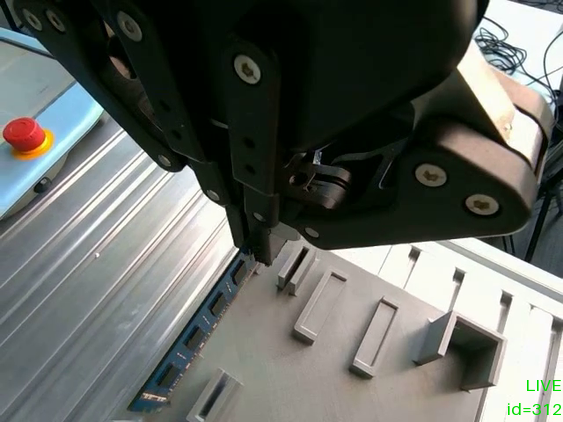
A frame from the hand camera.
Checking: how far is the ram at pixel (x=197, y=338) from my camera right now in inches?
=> 5.8 inches
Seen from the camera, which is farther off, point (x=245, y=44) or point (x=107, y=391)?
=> point (x=107, y=391)
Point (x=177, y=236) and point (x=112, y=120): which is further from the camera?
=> point (x=112, y=120)
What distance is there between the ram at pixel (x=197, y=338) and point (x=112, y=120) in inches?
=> 12.3 inches
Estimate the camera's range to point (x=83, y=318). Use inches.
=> 10.7 inches
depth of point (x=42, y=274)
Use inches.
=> 11.4 inches
